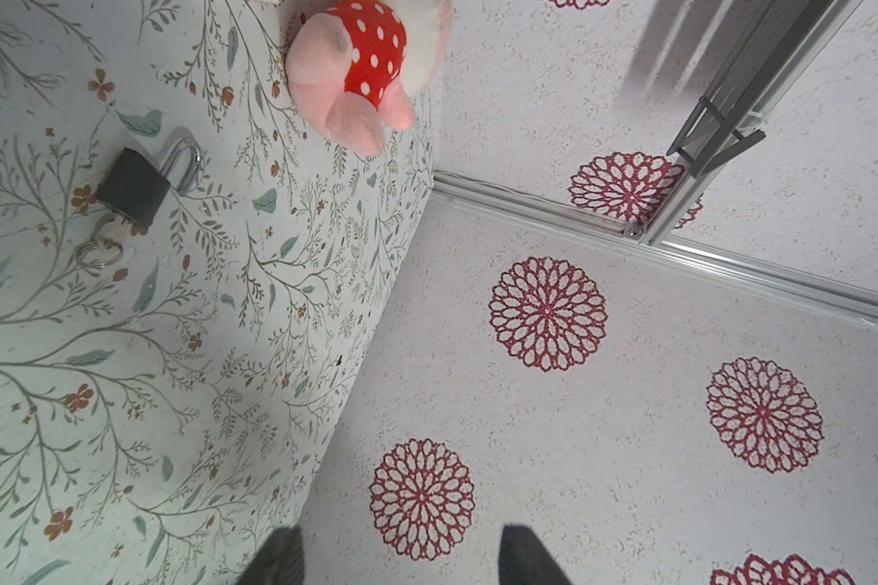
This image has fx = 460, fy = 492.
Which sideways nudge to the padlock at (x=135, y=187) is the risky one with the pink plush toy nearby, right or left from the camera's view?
Right

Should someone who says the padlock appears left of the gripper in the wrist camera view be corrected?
No

